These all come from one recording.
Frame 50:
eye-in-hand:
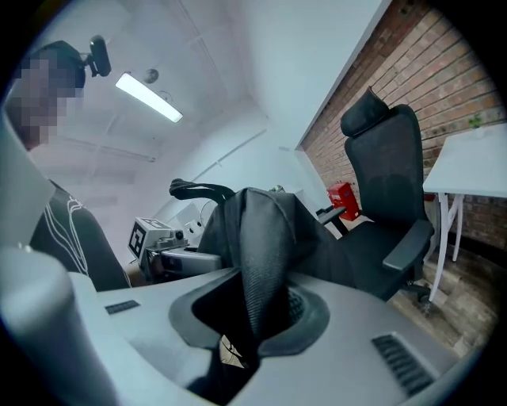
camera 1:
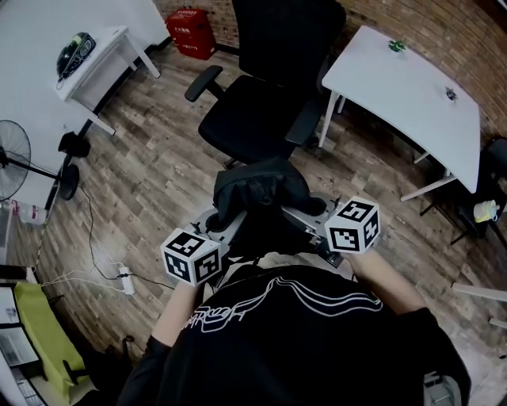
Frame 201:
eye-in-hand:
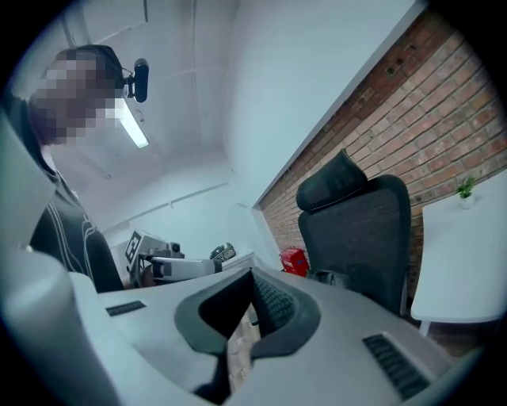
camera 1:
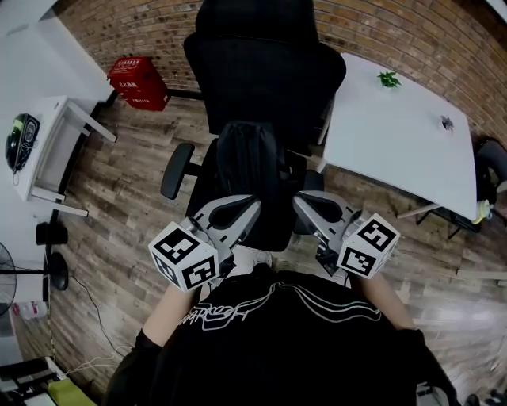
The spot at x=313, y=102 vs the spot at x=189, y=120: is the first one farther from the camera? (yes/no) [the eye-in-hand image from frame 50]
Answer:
No.
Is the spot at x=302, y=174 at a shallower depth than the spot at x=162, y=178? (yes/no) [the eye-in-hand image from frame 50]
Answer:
Yes.
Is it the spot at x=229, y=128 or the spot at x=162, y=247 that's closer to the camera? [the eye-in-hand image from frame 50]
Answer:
spot at x=162, y=247
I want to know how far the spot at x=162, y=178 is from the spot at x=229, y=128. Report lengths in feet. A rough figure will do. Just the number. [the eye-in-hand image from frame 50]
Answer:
7
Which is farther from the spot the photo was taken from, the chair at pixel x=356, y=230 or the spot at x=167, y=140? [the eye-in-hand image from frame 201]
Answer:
spot at x=167, y=140
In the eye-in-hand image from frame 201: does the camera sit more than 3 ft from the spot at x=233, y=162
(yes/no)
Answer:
Yes.
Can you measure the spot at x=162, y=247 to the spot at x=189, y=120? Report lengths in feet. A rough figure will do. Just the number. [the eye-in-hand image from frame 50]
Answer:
10
